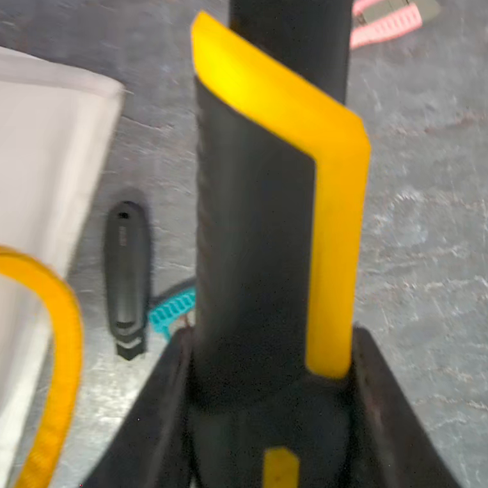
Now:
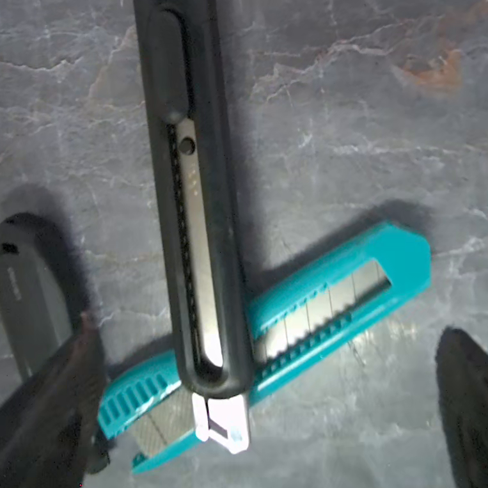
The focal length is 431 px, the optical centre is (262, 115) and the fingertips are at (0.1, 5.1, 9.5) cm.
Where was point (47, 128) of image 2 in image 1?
[150, 158]
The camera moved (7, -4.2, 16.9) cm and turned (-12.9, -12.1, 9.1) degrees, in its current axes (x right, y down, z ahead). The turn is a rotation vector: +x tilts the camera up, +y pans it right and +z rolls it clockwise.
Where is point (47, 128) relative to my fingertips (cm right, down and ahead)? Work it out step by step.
In image 1: (150, 158)
Lens distortion: small
Without the rotation = (150, 158) rotated by (12.9, 12.1, -9.1) degrees = (244, 70)
Parallax in x = 244 - 47 = 197 px
Pixels from centre = 244 - 262 = -18 px
Depth = (focal length · move right - pixels from centre · move ahead) / parallax = (431 · 7 - (-18) · 16.9) / 197 = (3017 - (-304.2)) / 197 = 3321.2 / 197 = 16.9 cm
Right of the camera = (x - centre x) · depth / focal length = (47 - 262) · 16.9 / 431 = -8.4 cm
Down from the camera = (y - centre y) · depth / focal length = (128 - 115) · 16.9 / 431 = 0.5 cm
Offset = (right, down, depth) - fingertips = (-8.4, 0.5, 16.9) - (0.1, 5.1, 9.5) = (-8.5, -4.6, 7.4) cm
Between the fingers? no
